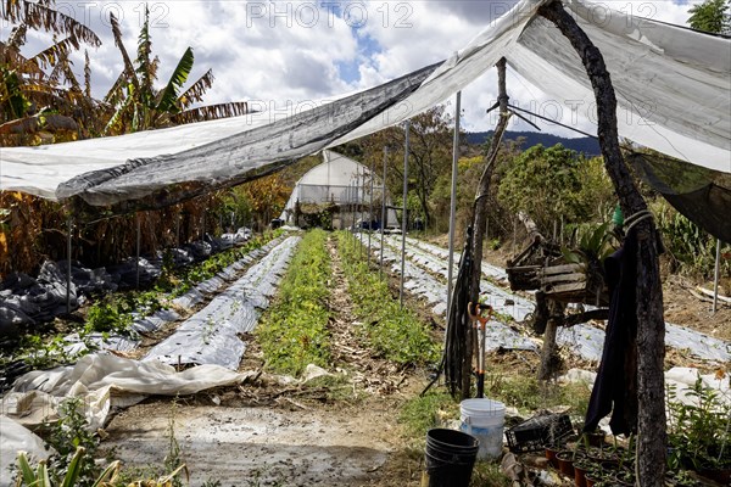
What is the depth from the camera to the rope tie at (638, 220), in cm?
292.4
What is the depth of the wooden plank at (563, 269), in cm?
456.2
